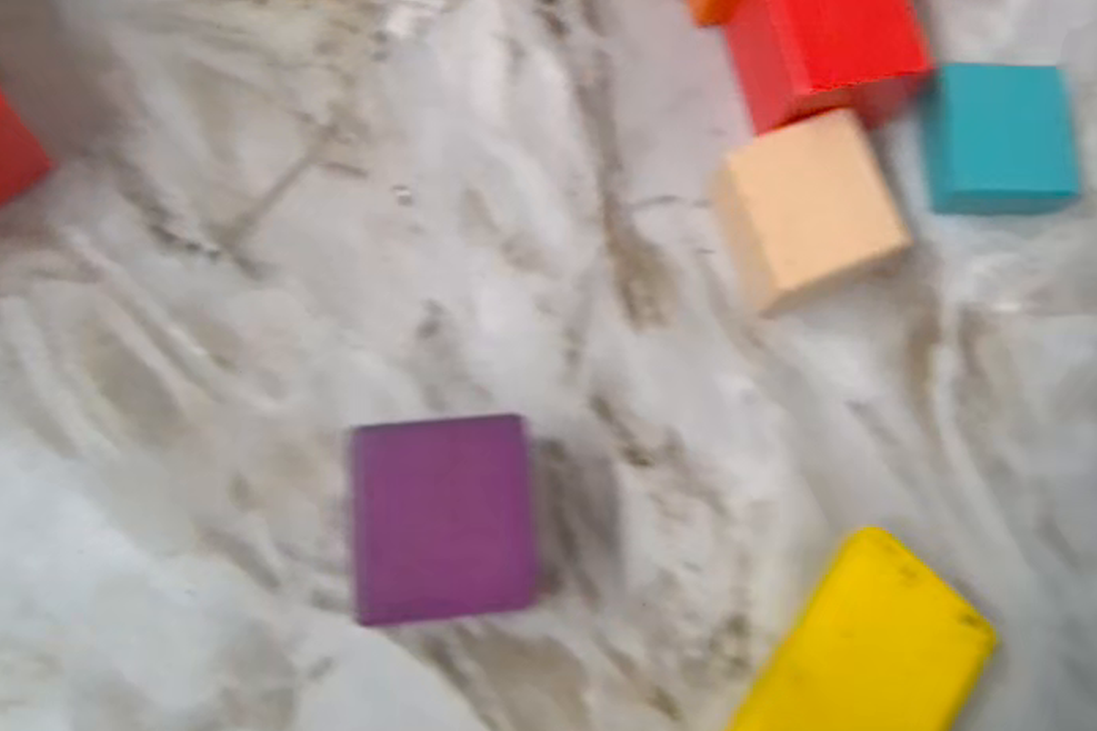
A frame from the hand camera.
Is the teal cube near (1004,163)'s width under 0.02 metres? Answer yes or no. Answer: no
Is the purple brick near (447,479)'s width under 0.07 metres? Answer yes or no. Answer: yes
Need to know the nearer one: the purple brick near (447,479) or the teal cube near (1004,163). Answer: the purple brick
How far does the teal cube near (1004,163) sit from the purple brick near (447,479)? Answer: 13.2 centimetres
